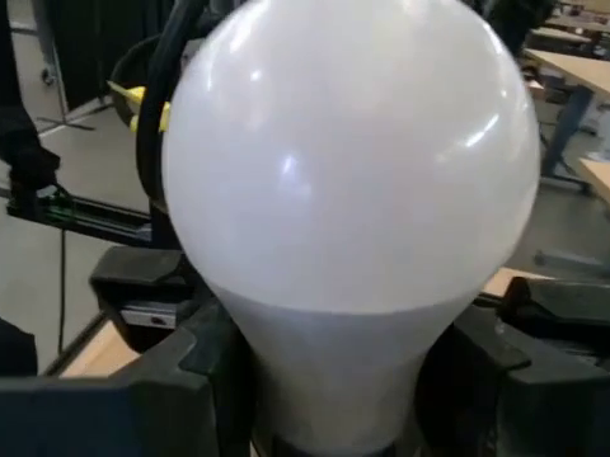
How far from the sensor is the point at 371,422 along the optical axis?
0.259 feet

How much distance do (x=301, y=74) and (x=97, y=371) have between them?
521 millimetres

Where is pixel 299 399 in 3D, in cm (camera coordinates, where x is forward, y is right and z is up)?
(7.5, -0.1, -3.1)

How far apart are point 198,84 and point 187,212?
19 mm

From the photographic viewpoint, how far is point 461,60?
5.6cm

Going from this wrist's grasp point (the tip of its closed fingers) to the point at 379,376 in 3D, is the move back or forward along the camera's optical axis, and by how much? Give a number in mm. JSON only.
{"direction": "back", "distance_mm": 40}

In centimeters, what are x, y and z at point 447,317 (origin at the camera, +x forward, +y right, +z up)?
(6.2, 2.1, -1.3)

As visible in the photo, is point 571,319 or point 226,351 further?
point 571,319

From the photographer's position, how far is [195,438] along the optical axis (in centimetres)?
5.3

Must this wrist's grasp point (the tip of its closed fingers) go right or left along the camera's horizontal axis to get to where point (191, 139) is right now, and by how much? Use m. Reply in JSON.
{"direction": "left", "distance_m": 0.022}

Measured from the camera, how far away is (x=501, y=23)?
1.126ft

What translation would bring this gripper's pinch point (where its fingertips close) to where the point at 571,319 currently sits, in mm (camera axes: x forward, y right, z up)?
(31, 83, -11)

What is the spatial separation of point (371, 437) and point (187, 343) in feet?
0.14

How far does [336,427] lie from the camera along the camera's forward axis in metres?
0.08

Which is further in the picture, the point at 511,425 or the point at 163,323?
the point at 163,323

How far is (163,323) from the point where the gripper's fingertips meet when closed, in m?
0.07

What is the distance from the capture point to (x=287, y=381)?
0.07m

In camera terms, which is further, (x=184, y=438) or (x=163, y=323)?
(x=163, y=323)

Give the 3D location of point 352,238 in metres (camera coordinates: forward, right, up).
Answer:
(0.054, 0.006, -0.001)

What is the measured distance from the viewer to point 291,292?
5.7 centimetres

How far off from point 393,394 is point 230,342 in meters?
0.03

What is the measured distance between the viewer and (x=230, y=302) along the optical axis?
64mm

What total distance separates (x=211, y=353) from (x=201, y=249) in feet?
0.06

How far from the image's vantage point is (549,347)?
0.07m
